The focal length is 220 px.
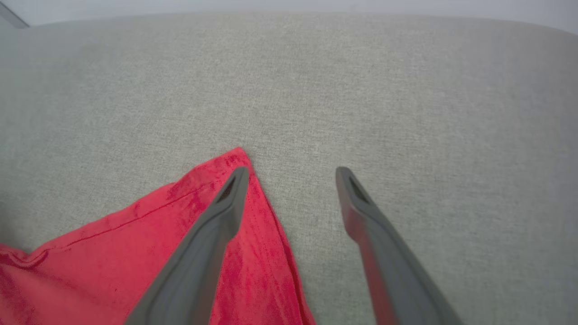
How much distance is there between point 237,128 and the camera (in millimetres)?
213

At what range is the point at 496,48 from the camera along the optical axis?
23.4 centimetres

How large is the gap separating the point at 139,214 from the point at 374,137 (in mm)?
214

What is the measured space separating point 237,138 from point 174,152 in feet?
0.20

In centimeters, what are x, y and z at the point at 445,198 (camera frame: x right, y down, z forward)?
(12.2, 3.0, 16.8)

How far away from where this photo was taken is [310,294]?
152mm

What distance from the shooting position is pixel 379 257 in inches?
2.56

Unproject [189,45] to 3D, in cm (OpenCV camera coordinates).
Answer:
(-13.1, -15.3, 28.9)

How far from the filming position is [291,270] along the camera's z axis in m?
0.16

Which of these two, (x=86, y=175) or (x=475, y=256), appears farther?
(x=86, y=175)

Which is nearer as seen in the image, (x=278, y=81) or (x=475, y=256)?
(x=475, y=256)

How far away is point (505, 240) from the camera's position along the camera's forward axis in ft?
0.50

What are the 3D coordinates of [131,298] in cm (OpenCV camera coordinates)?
(-11.7, 10.4, 15.9)

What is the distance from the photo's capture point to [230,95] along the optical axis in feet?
0.77

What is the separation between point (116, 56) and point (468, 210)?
0.44 m

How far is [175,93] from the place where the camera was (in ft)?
0.81

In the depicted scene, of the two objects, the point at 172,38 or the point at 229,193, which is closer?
the point at 229,193

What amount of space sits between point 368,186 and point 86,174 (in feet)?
0.88

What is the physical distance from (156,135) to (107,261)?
4.67 inches

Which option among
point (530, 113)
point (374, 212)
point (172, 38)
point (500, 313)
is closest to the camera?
point (374, 212)

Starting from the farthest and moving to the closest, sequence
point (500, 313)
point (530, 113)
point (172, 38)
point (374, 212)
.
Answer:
point (172, 38)
point (530, 113)
point (500, 313)
point (374, 212)

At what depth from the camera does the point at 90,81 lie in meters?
0.28

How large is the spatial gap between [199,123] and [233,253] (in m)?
0.13
